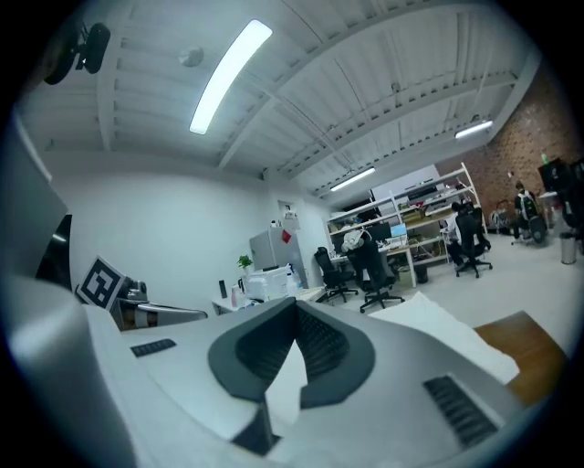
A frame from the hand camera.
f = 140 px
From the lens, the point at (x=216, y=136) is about 1.53 metres away.
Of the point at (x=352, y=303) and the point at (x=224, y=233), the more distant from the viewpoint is the point at (x=352, y=303).
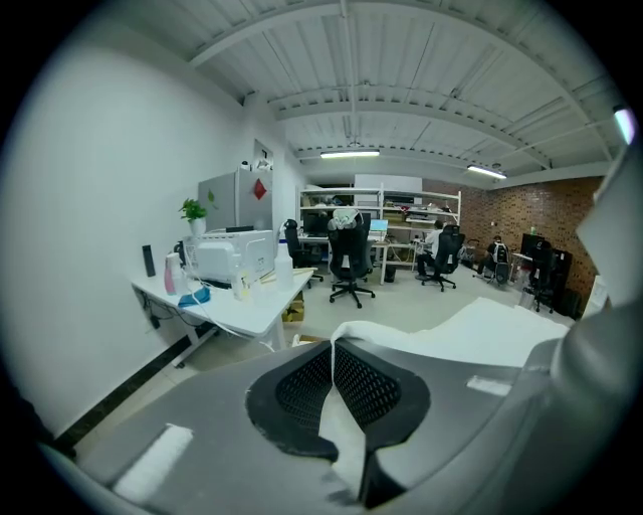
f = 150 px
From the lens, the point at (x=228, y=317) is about 0.44 metres away.
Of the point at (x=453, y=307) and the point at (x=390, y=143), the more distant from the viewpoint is the point at (x=390, y=143).
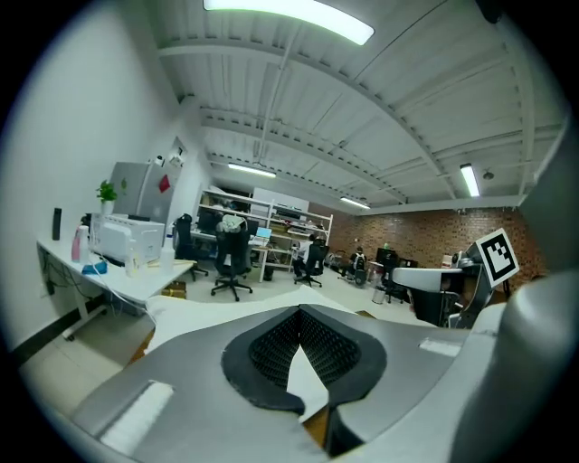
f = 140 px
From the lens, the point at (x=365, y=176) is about 2.84 metres away.
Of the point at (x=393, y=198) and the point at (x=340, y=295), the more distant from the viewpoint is the point at (x=393, y=198).
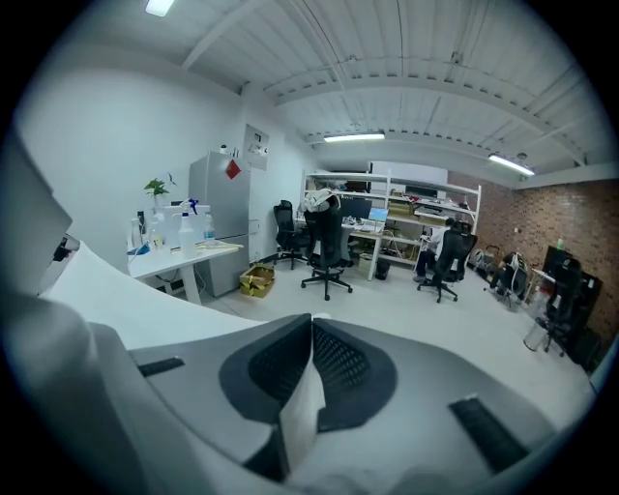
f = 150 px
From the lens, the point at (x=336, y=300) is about 1.66 metres away.
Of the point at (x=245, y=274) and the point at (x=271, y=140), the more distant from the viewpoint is the point at (x=271, y=140).
